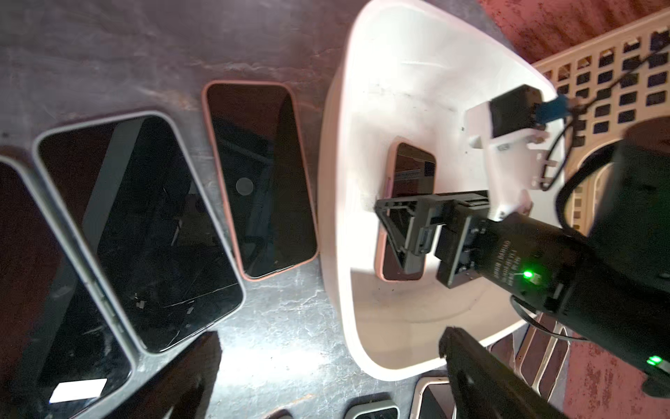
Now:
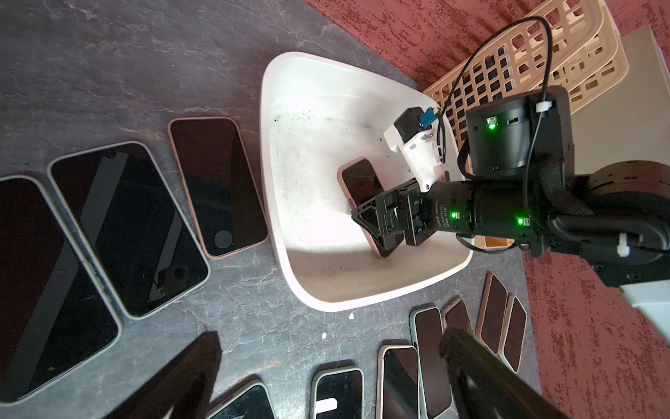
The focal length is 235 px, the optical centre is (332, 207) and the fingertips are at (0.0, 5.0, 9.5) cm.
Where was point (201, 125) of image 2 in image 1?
[246, 92]
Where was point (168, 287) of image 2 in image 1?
[194, 314]
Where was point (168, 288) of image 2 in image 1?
[193, 315]
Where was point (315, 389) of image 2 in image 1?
out of view
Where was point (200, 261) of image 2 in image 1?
[234, 286]
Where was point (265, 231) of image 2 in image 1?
[313, 244]
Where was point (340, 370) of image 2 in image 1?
[376, 408]
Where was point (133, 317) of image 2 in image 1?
[151, 354]
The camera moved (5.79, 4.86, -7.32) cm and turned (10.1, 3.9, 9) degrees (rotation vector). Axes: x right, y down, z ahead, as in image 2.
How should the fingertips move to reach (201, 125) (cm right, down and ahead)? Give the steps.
Same point in image 1: (246, 92)
Lens distortion: small
Without the rotation = (246, 92) rotated by (-10.1, -3.9, -9) degrees = (220, 152)
Disparity in y = 152 − 125 = 27 px
Pixels from centre = 152 − 207 = -55 px
Depth = (focal length × move down − pixels from centre × move ahead) / disparity = (235 × 4.86 − (-55) × (-7.32)) / 27 = (1142.1 − 402.6) / 27 = 739.5 / 27 = 27.4 cm
Right of the camera ≈ -15.4 cm
Down from the camera ≈ -8.9 cm
Offset = (right, down, depth) − fingertips = (-15.4, -8.9, 27.4) − (0.0, 5.0, 9.5) = (-15.4, -13.9, 17.9) cm
Between the fingers? no
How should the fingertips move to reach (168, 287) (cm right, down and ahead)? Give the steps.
Same point in image 1: (194, 314)
Lens distortion: small
Without the rotation = (194, 314) rotated by (-10.1, -3.9, -9) degrees = (179, 402)
Disparity in y = 402 − 287 = 115 px
Pixels from centre = 402 − 207 = 195 px
Depth = (focal length × move down − pixels from centre × move ahead) / disparity = (235 × 4.86 − 195 × (-7.32)) / 115 = (1142.1 − (-1427.4)) / 115 = 2569.5 / 115 = 22.3 cm
Right of the camera ≈ -15.6 cm
Down from the camera ≈ 7.1 cm
Offset = (right, down, depth) − fingertips = (-15.6, 7.1, 22.3) − (0.0, 5.0, 9.5) = (-15.6, 2.1, 12.8) cm
Between the fingers? no
